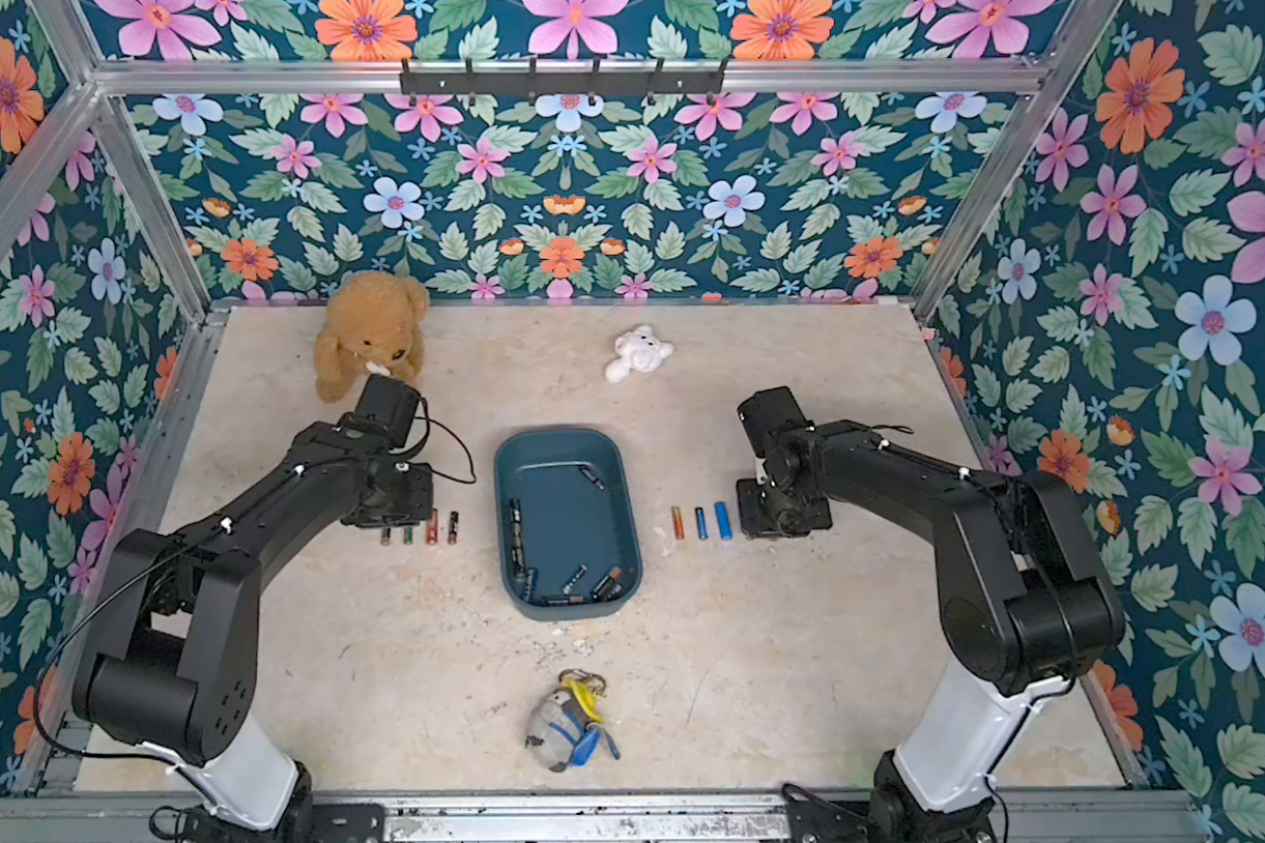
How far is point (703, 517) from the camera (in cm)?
98.5
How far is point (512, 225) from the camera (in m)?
1.161
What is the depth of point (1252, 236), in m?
0.715
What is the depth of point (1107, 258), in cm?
88.6
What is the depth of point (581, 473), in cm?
102.1
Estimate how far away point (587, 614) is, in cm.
90.4
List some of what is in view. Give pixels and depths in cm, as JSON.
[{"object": "teal plastic storage box", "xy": [569, 525], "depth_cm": 97.5}, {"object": "small white plush bunny", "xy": [637, 349], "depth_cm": 113.1}]
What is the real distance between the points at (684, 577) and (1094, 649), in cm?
47.4
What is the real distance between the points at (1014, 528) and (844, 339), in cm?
68.9
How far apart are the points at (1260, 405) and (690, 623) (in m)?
0.591
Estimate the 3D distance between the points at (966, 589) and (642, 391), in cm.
62.5
